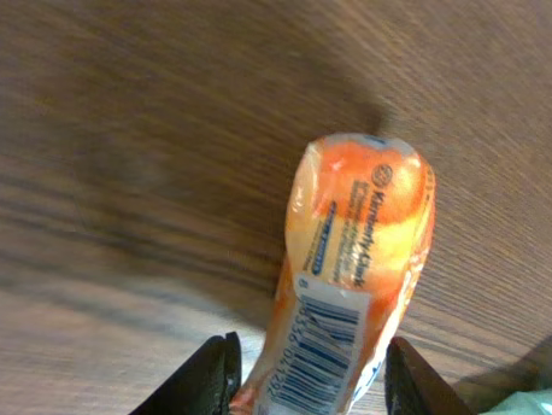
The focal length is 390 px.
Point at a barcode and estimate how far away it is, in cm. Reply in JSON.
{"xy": [317, 355], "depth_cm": 9.4}
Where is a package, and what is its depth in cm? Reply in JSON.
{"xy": [359, 212], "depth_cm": 8.5}
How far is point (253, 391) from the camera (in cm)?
10.1
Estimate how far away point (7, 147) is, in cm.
8.3
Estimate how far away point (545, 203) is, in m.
0.17
